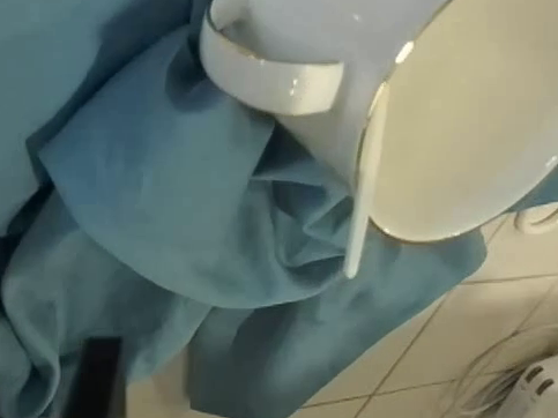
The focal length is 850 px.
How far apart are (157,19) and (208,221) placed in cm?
6.8

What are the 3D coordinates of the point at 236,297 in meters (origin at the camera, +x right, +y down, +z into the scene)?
(-0.016, 0.033, 0.311)

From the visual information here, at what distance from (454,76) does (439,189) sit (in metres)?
0.038

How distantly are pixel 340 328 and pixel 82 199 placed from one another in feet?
0.598

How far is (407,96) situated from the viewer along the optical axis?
8.68 inches

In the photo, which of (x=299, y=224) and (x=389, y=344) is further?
(x=389, y=344)

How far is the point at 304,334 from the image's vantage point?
0.386 meters

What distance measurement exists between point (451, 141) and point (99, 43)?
11.2cm

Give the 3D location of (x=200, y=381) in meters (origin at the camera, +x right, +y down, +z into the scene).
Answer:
(-0.043, 0.094, 0.452)

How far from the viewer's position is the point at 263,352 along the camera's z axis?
403mm

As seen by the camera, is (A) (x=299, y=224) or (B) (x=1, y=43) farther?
(A) (x=299, y=224)

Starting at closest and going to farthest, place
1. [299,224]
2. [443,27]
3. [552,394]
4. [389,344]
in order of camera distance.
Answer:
1. [443,27]
2. [299,224]
3. [389,344]
4. [552,394]

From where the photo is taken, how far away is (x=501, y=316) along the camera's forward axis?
23.78 inches

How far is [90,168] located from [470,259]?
0.789ft

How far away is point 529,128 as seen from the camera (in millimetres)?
260

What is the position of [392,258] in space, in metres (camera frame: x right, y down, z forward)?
(0.051, 0.023, 0.393)

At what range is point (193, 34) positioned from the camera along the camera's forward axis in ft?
0.892

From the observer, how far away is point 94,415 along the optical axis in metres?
0.123

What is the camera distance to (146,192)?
263 mm

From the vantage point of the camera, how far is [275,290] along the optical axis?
12.59 inches

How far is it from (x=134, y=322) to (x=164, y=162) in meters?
0.119

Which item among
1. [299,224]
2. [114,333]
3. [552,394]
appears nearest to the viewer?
[299,224]

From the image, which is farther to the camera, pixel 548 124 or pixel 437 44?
pixel 548 124
